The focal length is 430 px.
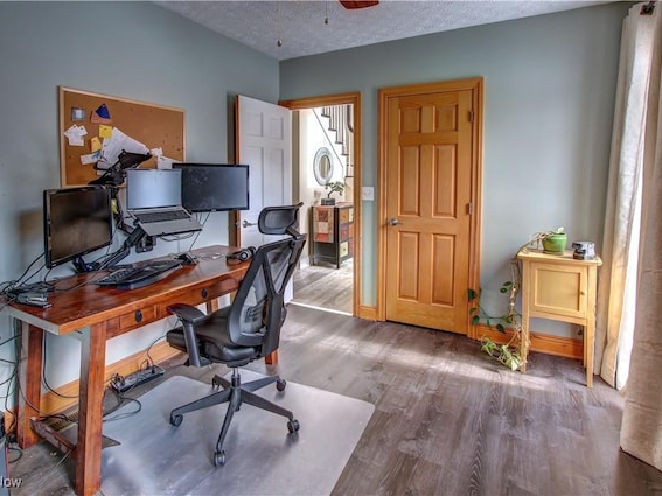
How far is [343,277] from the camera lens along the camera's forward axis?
551 centimetres

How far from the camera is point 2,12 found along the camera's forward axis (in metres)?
2.06

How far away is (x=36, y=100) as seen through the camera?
87.3 inches

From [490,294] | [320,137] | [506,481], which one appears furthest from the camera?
[320,137]

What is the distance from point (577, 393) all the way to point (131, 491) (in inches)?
96.8

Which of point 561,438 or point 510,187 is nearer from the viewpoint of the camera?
point 561,438

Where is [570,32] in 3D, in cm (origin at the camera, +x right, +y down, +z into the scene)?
(165, -149, 293)

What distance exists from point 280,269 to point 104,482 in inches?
46.8

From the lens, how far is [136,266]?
2489 mm

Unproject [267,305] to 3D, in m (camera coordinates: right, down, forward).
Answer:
(-0.31, 0.28, 2.11)

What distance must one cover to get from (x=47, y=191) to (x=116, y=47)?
1.26 meters

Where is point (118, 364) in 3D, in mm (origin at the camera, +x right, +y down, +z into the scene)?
(-1376, 756, 2756)

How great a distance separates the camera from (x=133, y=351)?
2855 mm

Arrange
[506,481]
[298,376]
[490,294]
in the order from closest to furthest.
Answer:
[506,481], [298,376], [490,294]

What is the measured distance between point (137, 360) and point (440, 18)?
3206mm

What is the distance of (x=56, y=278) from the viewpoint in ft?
7.53

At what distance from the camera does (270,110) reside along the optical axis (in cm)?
383

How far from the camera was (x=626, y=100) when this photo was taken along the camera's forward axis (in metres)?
2.63

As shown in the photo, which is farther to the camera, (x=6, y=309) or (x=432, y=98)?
(x=432, y=98)

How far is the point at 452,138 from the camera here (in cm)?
336

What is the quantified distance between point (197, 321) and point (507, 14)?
2915mm

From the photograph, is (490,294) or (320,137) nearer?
(490,294)

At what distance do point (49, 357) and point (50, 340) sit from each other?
10cm
